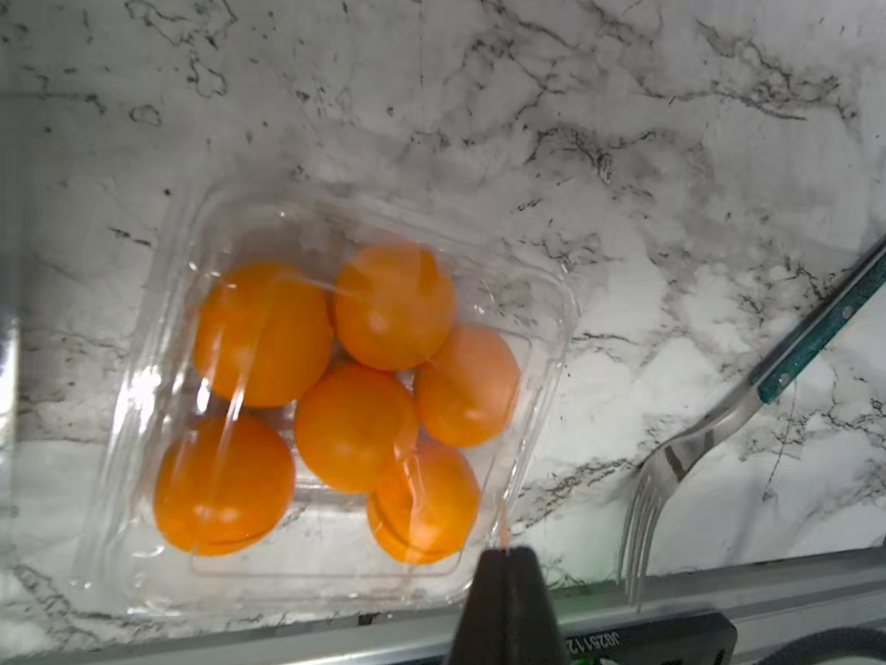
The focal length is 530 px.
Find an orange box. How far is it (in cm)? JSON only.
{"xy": [334, 397], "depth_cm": 14.3}
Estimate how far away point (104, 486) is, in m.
0.143
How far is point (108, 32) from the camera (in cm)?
12.4
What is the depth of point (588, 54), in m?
0.178
